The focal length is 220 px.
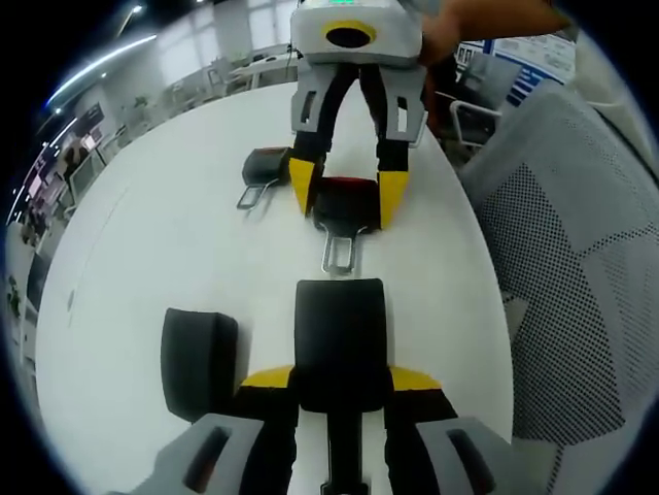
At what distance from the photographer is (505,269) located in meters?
0.173

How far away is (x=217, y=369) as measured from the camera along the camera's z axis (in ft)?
0.334

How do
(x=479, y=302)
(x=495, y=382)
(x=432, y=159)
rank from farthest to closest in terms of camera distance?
(x=432, y=159), (x=479, y=302), (x=495, y=382)

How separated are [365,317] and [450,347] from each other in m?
0.071

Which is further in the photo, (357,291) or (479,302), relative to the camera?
(479,302)

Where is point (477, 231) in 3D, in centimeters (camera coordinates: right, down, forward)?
(13.1, -3.0, 17.5)

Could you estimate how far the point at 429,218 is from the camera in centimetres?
18.2

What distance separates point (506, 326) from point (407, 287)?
9.2 cm

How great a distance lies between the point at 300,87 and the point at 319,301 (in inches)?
6.22

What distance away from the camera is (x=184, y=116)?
0.423 m

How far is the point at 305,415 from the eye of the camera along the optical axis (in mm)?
110

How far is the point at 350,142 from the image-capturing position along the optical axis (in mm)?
244

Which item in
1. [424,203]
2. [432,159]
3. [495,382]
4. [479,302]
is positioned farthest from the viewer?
[432,159]

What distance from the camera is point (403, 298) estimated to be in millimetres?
146

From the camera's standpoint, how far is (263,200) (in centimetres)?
19.6

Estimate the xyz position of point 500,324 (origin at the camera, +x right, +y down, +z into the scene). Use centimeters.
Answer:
(12.8, 4.8, 13.2)

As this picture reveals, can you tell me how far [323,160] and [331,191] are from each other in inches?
1.11

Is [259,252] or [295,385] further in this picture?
[259,252]

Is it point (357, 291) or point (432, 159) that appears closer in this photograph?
point (357, 291)

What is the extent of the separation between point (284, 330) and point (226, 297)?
0.054m

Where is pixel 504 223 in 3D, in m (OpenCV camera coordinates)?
(0.171, -0.041, 0.176)

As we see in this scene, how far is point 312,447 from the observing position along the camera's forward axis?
9.8 centimetres

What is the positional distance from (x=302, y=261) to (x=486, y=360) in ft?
0.518
